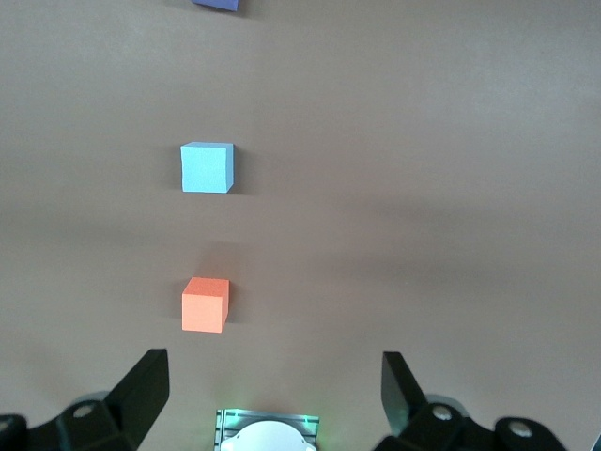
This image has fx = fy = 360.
The gripper must shift which way to line up with the orange block near (205, 296), left or right?
Left.

The gripper must shift which way to line up with the blue block near (208, 162), left or right?
Left.

How much more forward travel do the fingers need to be level with the orange block near (205, 296)? I need it in cm. A rough figure will do. Say it as you would aloud.
Thirty-seven centimetres.

In the direction the gripper is pointing, how far off is the blue block near (208, 162)? I need it in cm. A rough figure will do. Say it as you would aloud.
Thirty-two centimetres.

